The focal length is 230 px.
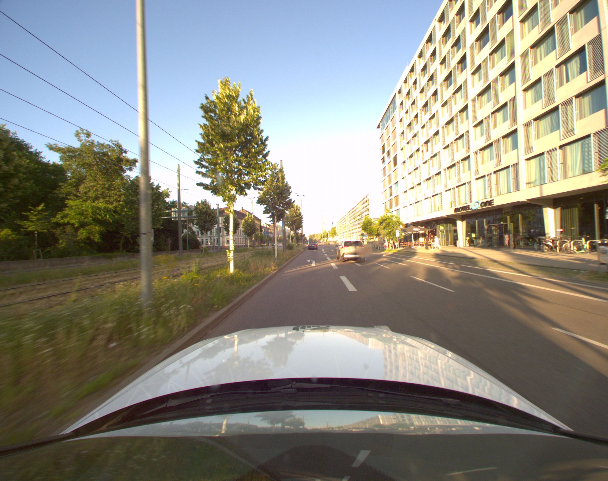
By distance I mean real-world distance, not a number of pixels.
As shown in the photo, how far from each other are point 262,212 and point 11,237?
78.2 ft

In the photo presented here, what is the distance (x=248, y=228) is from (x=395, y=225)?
98.4 feet

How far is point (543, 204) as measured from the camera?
1887 cm

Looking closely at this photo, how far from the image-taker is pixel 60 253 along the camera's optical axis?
24.3 meters

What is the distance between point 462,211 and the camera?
26593 mm

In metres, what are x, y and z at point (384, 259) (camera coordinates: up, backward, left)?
(-1.67, -18.79, -6.29)

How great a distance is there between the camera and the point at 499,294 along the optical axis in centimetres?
643

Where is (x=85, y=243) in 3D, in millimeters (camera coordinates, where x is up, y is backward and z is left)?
(-470, -27125, 26622)

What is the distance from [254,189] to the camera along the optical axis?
30.4 feet

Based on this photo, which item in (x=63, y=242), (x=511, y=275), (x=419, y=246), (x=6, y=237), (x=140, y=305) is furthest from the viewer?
(x=419, y=246)

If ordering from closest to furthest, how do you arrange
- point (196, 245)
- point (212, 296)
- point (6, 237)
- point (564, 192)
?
point (212, 296) → point (564, 192) → point (6, 237) → point (196, 245)

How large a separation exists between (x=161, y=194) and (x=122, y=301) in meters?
18.5

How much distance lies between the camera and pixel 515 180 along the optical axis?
1968 cm

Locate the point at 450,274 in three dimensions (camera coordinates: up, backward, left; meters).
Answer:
(-1.57, -10.25, -6.38)

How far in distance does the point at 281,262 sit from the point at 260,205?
6.44 metres

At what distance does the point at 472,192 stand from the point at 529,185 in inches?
244

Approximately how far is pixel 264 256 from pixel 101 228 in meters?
23.9

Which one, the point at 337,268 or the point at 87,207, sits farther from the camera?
the point at 87,207

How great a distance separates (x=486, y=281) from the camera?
27.3ft

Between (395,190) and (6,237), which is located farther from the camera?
(395,190)

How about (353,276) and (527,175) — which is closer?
(353,276)

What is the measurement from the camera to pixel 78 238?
26154 mm

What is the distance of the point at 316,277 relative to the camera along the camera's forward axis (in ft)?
31.8
